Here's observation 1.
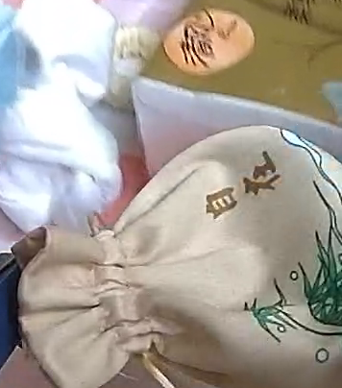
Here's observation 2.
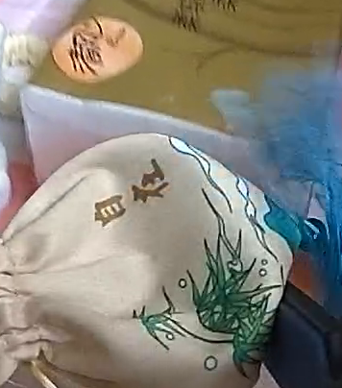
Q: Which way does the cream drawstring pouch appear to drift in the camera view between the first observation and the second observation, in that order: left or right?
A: left
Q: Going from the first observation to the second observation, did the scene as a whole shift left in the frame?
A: yes
